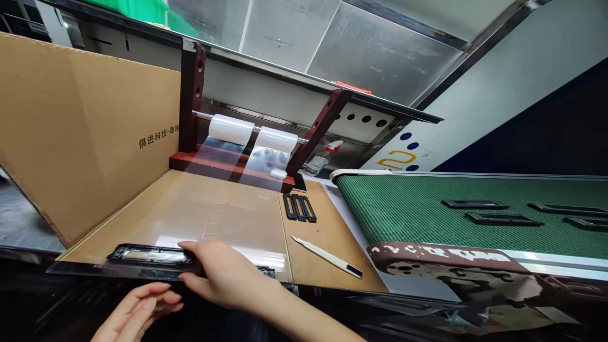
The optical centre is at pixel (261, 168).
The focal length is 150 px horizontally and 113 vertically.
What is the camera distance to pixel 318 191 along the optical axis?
0.583m

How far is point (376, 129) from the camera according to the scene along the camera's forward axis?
2.001 ft

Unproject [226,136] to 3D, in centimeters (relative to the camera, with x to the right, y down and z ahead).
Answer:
(-10.1, -12.1, 42.3)

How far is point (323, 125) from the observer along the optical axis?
39.4 centimetres

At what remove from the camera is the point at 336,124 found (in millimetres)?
600

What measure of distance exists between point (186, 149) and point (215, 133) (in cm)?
13.8

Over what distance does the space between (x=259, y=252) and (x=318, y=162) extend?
52.4 centimetres

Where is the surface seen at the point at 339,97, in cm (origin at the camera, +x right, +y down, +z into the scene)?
(18.5, -22.2, 35.0)

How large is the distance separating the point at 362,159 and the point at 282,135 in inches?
19.22

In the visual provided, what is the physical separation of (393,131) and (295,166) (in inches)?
17.89

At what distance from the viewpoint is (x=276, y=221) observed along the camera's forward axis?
37.8 cm

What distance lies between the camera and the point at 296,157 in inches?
19.02

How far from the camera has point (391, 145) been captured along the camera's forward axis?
664 millimetres

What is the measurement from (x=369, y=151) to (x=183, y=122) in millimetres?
734

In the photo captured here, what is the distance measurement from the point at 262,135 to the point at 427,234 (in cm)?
46.8

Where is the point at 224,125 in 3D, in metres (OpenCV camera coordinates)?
(-0.101, -0.153, 0.398)

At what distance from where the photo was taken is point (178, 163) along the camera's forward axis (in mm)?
463

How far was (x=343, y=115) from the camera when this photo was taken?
1.906 feet
